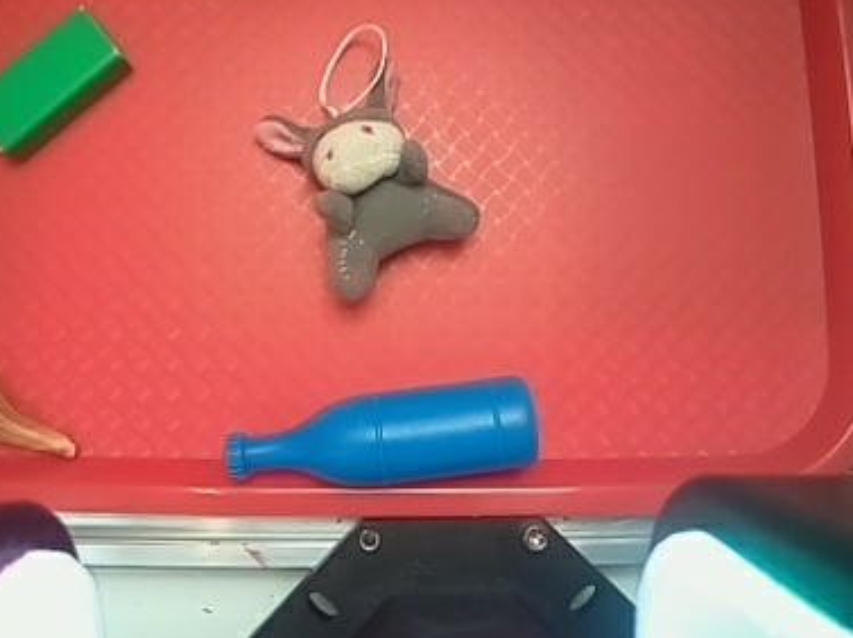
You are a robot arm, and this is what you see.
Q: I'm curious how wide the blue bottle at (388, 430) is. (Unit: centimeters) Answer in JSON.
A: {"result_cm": 3.2}
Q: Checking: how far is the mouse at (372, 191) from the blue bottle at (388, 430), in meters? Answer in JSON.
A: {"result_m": 0.086}
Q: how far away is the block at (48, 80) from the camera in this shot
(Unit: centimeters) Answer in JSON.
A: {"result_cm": 29.6}
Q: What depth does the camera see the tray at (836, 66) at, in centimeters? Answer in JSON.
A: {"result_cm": 28.9}
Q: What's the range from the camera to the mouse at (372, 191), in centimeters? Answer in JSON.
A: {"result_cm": 26.8}
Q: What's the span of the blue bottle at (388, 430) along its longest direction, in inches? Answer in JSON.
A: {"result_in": 4.5}
